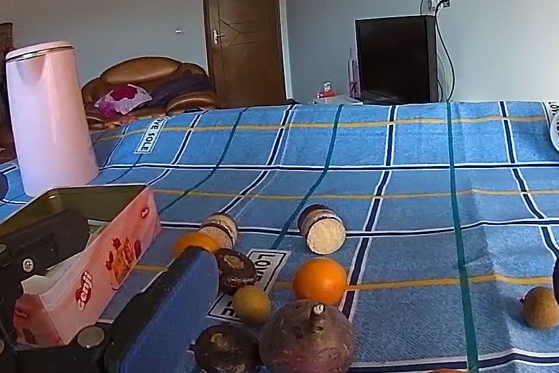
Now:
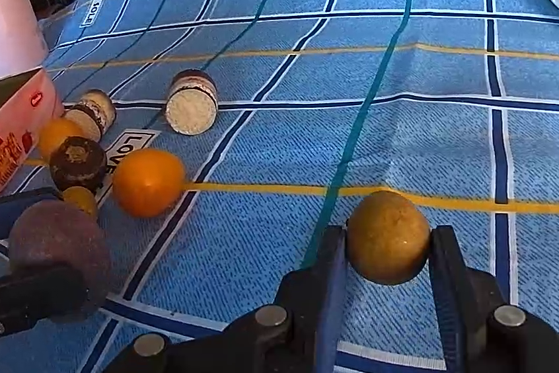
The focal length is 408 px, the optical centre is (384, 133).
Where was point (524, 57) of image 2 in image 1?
[548, 193]
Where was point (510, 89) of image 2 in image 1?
[547, 213]
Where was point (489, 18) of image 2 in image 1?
[514, 168]
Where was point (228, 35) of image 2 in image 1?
[308, 180]
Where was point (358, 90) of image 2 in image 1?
[445, 222]
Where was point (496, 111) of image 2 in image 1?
[543, 227]
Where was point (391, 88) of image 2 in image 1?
[469, 219]
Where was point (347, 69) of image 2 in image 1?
[428, 208]
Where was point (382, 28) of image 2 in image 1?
[439, 179]
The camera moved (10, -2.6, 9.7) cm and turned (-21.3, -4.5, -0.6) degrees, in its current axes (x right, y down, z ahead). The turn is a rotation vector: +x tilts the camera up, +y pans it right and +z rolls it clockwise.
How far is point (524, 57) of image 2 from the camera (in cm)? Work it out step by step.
Same point in image 1: (548, 193)
Lens distortion: too large to triangulate
Estimated depth ≈ 28.9 cm
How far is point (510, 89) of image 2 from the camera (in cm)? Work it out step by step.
Same point in image 1: (547, 213)
Lens distortion: too large to triangulate
Estimated depth ≈ 24.5 cm
